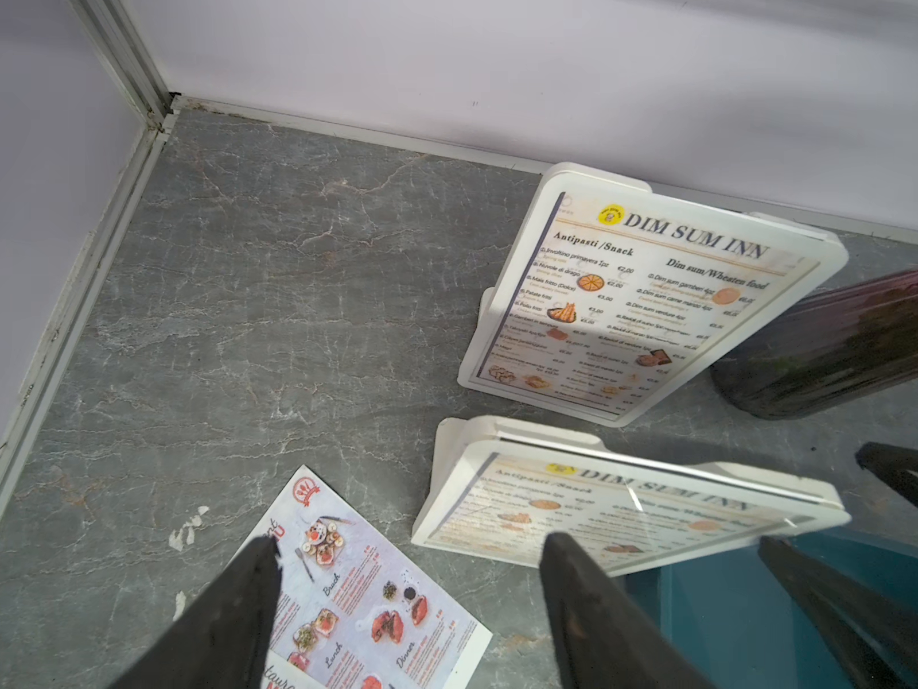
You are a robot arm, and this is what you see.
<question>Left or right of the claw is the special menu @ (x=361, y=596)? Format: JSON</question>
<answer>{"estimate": "left"}</answer>
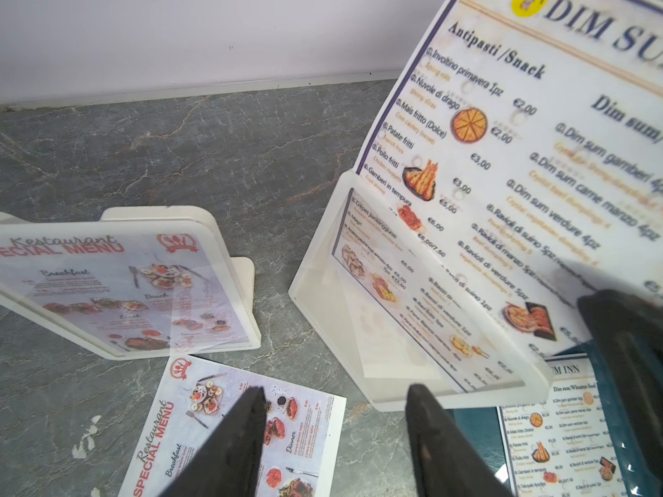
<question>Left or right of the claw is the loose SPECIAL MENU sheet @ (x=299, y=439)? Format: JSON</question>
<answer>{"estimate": "left"}</answer>
